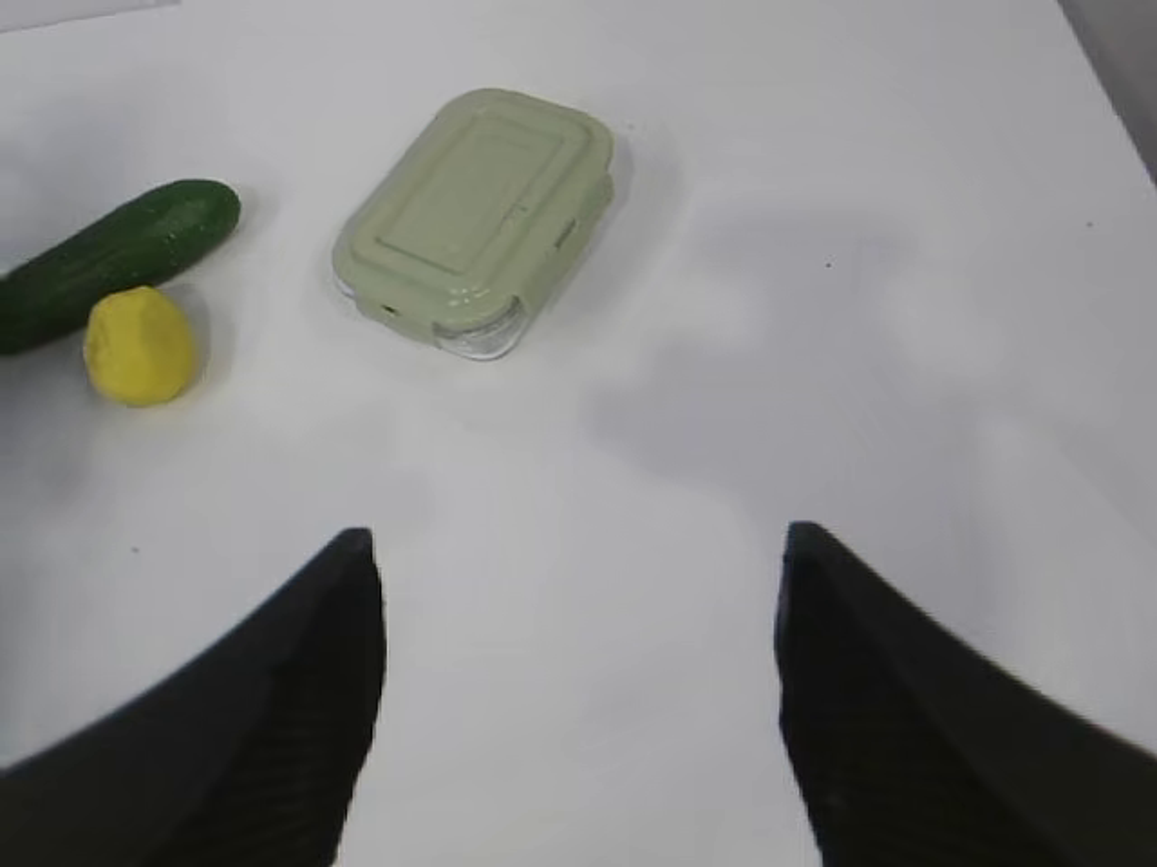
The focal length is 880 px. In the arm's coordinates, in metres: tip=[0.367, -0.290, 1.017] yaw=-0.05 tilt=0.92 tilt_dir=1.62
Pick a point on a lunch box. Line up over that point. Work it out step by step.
Lunch box: at (474, 217)
Where the gripper would land: (650, 769)
Error right in the image ≈ -0.069 m
Error up in the image ≈ 0.238 m
Image right, in the arm's axes = (cos(yaw), sin(yaw)) = (cos(-0.05), sin(-0.05)) = (0.999, -0.050)
Image up, in the arm's axes = (-sin(yaw), cos(yaw)) = (0.050, 0.999)
Move = error right × image right + error up × image up = -0.069 × (0.999, -0.050) + 0.238 × (0.050, 0.999) = (-0.057, 0.241) m
New position = tip + move = (0.367, -0.290) + (-0.057, 0.241) = (0.310, -0.049) m
Length of the move = √((-0.057)² + 0.241²) = 0.248 m
Lined up before moving (within 0.02 m)? 0.248 ≥ 0.02, so no
